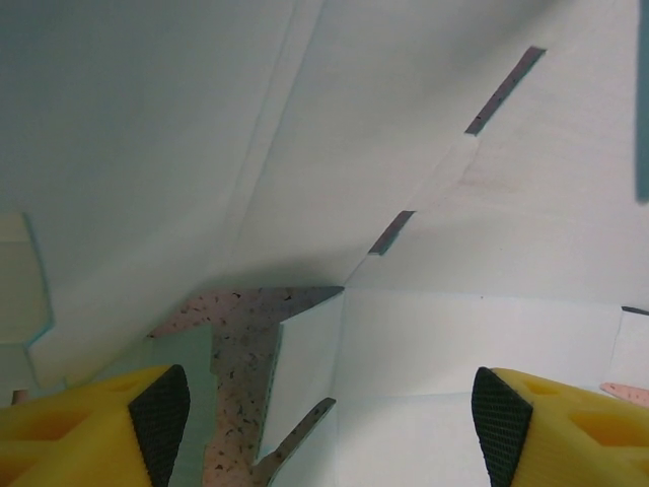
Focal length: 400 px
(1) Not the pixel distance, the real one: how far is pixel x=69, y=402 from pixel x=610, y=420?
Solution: 96 millimeters
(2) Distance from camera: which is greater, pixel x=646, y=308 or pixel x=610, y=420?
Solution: pixel x=646, y=308
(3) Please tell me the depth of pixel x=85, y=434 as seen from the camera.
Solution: 61 millimeters
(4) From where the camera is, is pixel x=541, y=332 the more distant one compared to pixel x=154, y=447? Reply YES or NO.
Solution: YES
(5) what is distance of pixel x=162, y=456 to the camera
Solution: 81 millimeters
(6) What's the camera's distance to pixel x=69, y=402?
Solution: 71 millimeters
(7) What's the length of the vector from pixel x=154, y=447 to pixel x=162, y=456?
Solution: 5 millimeters
